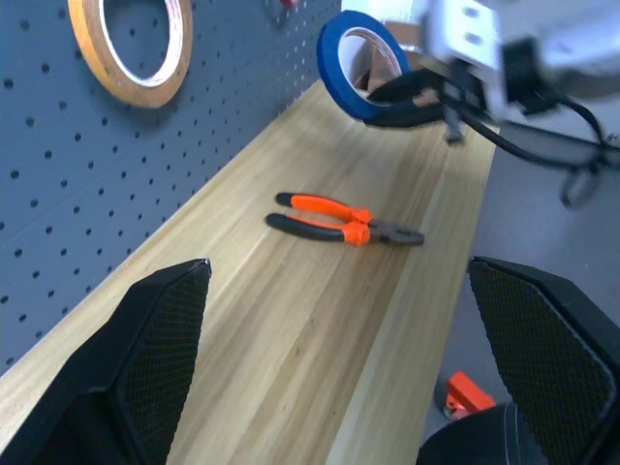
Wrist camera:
Q: Which one is more distant from the lens: pixel (29, 251) or pixel (249, 367)?
A: Pixel (249, 367)
Q: Compute the depth of pixel (37, 375) in camera coordinates.
A: About 27.7 centimetres
Q: Tell me the distance between pixel (29, 251) and pixel (159, 50).
A: About 17.4 centimetres
Q: Please report the distance between the lens and pixel (159, 50).
A: About 29.2 centimetres
